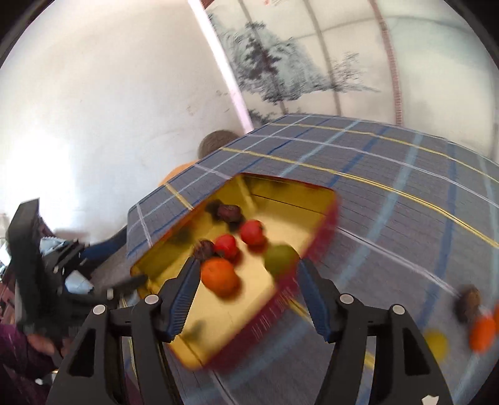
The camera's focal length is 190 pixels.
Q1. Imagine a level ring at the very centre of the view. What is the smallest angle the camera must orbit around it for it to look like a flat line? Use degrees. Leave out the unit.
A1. 34

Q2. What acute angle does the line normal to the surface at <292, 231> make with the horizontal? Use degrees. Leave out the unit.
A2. 86

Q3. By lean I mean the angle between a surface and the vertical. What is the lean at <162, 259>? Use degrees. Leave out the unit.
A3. 1

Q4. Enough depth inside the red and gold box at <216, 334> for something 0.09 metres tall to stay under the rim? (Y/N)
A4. N

